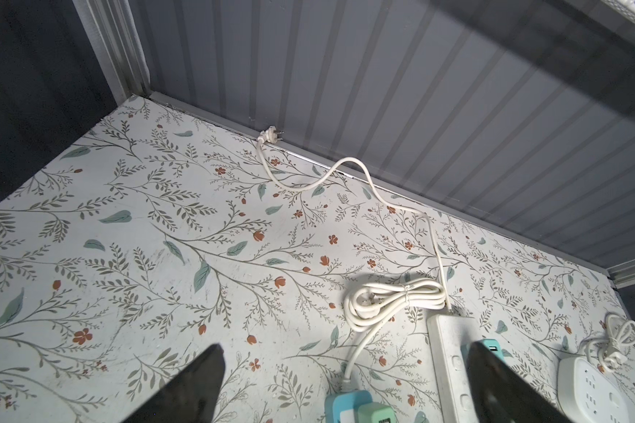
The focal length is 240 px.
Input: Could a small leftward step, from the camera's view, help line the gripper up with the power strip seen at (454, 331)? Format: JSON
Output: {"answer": "no"}
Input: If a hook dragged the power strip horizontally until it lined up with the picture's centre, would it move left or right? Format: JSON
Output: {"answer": "left"}
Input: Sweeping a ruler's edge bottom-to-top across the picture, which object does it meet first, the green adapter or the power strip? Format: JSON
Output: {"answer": "the green adapter"}
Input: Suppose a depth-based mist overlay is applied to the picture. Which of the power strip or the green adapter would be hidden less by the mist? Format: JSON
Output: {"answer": "the green adapter"}
